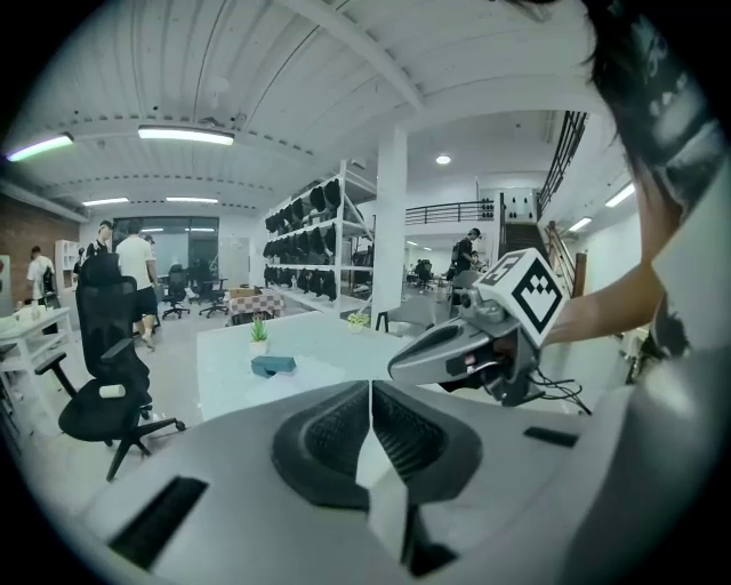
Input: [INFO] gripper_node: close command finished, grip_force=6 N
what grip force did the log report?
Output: 6 N
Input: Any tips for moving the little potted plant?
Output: Grip it gently by the pot rather than the leaves and keep it upright.
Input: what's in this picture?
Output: A fisheye view from a gripper shows a workshop-style room with a pale table, a black mesh office chair, shelves of dark items, several people, and another hand-held gripper with a black and white marker on it.
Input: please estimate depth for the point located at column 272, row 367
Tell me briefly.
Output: 0.36 meters.
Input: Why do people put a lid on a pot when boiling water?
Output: The lid traps heat and steam, so the water boils faster and uses less energy.
